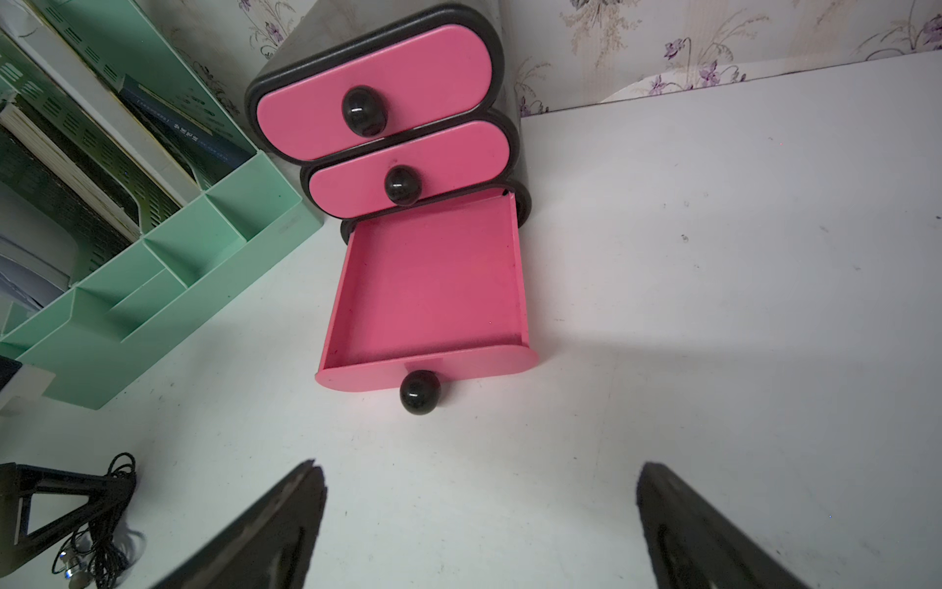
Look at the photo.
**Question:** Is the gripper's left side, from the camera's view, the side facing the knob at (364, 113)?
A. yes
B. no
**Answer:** A

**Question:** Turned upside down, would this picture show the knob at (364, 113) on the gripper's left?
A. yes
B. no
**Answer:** B

